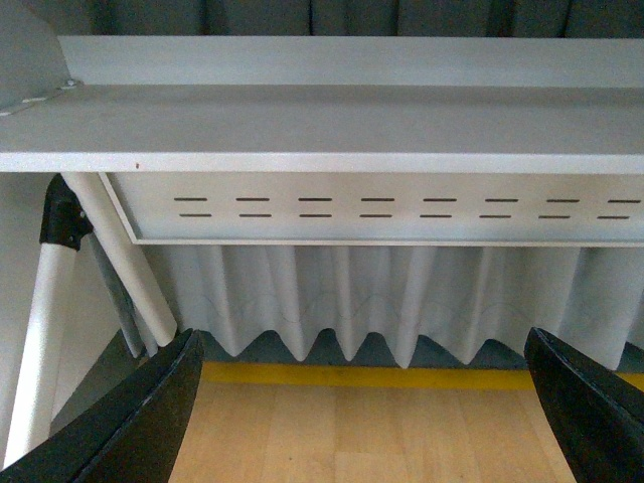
Prompt: Along the viewing direction, how far away is the pleated curtain at column 333, row 292? Use mm. Just the number.
Response: 718

Prompt: Can you tell me whether the white desk at column 302, row 125 or the surface at column 68, row 85 is closer to the camera?
Response: white desk at column 302, row 125

Prompt: Camera-to-surface at column 600, row 350 range? Use mm. Just the number.
Response: 691

Prompt: Note to self: check how much farther the surface at column 182, row 297 is from the camera than the surface at column 271, row 157. Use mm. Just the number.
Response: 381

Prompt: Camera distance of the surface at column 375, row 427? Use mm. Just the number.
Response: 710

Prompt: How far does the white desk at column 302, row 125 sit from the pleated curtain at column 333, row 292? Use mm. Just the number.
Response: 373

Prompt: I'm wondering how far the surface at column 68, row 85 is from the surface at column 375, row 427. Use mm. Just the number.
Response: 703

Prompt: Has the surface at column 452, row 360 got more than 1600 mm of space between it and the camera? (yes/no)
Response: no

